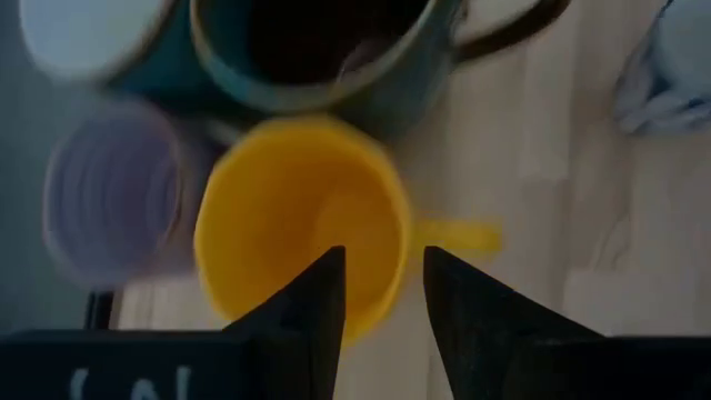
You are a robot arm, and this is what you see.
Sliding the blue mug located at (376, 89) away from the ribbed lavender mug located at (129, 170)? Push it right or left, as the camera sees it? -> right
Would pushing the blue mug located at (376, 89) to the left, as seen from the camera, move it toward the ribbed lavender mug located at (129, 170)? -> yes
